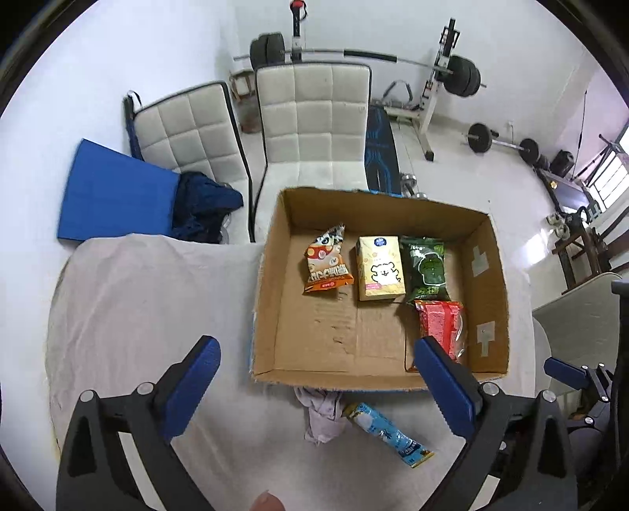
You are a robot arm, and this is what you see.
**Could you estimate how far the spot at 204,136 is from the camera in centimetres?**
Its depth is about 67.8 cm.

**In terms of distance from the camera, by what margin does the bench located at 433,79 exceed the orange snack bag located at 326,263 in centimetres?**
Looks like 80.2 cm.

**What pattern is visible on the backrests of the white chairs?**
A grid of padded squares

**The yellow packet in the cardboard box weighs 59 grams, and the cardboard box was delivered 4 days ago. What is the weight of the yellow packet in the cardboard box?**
The yellow packet weighs 59 grams.

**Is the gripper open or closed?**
The gripper is open.

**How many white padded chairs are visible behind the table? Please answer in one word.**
Two

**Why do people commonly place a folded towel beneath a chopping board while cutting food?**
A folded towel, usually dampened, keeps the board from sliding on the worktop.

**How far is the crumpled pale cloth located at 322,413 located from the spot at 409,279 in centimetres?**
24.7 cm or so.

